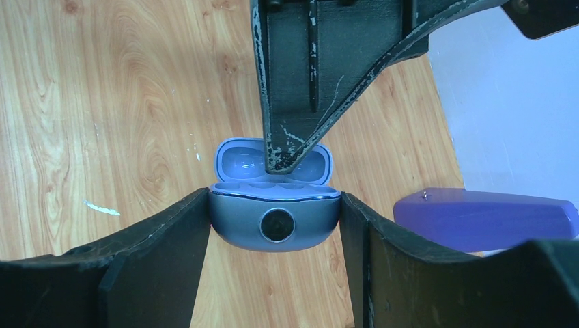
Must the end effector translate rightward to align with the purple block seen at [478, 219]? Yes
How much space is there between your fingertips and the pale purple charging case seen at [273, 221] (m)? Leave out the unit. 0.022
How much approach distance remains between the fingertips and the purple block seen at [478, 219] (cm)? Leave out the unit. 10.1
